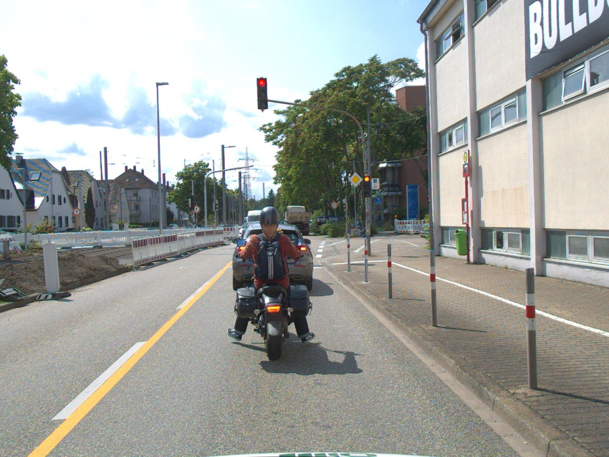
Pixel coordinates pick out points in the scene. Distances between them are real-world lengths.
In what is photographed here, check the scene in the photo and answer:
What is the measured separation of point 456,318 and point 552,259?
19.2 ft

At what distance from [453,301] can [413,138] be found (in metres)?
43.7

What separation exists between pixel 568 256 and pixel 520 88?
14.2 feet

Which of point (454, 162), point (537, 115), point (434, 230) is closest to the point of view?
point (537, 115)

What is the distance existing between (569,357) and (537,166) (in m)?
8.64

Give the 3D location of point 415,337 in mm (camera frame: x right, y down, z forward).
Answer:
(1429, 1342, 7955)

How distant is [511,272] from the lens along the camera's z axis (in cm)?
1499

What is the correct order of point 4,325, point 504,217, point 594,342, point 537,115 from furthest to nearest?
point 504,217 > point 537,115 > point 4,325 > point 594,342

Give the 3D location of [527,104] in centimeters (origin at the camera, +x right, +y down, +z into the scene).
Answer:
(509, -269, 1408)

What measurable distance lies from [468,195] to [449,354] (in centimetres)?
1311

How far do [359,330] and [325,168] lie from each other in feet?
229

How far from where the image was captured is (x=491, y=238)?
1816 cm

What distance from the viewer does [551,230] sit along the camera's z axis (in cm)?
1377

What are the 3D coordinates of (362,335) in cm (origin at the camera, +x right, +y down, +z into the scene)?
(78, 137, 827)

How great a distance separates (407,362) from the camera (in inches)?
266

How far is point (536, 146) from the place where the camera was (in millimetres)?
13935

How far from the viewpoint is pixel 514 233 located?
1584 cm

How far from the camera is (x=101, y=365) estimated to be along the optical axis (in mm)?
6543

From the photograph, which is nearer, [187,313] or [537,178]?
[187,313]

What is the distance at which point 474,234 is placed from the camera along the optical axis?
18.3 meters

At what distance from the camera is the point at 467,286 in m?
12.5

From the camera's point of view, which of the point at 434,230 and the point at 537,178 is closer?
the point at 537,178

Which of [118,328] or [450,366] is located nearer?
[450,366]
